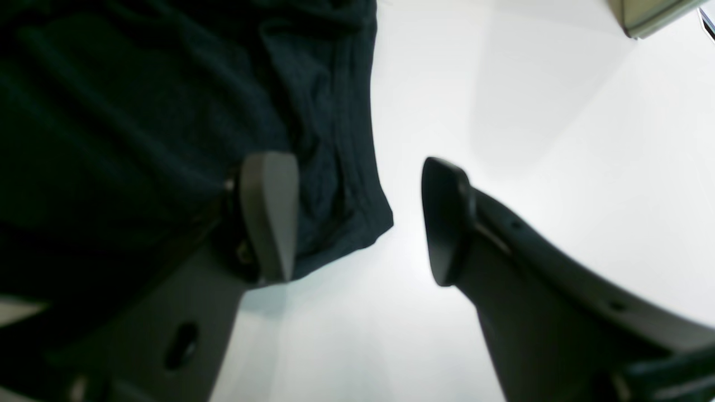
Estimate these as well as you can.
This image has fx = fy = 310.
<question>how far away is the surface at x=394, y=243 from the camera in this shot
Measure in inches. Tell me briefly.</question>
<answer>Relative to the camera, the surface at x=394, y=243 sits at a depth of 7.5 inches.</answer>
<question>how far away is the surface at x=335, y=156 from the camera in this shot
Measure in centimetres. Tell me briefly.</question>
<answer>From where the picture was taken, the surface at x=335, y=156 is about 17.2 centimetres away.</answer>
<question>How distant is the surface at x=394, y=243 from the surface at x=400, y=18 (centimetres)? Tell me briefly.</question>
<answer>Measured point to point, the surface at x=400, y=18 and the surface at x=394, y=243 are 17.0 centimetres apart.</answer>
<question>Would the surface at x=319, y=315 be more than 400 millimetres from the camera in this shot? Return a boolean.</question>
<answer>False</answer>
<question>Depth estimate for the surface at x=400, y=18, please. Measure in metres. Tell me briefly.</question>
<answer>The camera is separated from the surface at x=400, y=18 by 0.231 metres.</answer>
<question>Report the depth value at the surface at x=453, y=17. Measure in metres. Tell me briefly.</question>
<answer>From the lens, the surface at x=453, y=17 is about 0.248 metres away.</answer>
